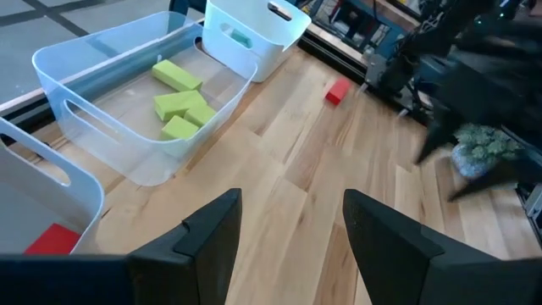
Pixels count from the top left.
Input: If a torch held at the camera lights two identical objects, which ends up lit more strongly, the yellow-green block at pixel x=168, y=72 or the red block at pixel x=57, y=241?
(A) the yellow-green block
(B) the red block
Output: (B) the red block
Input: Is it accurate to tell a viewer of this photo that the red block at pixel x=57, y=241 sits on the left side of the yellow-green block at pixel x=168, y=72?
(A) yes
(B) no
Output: (A) yes
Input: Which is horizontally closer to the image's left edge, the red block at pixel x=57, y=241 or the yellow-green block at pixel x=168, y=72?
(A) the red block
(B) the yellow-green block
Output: (A) the red block
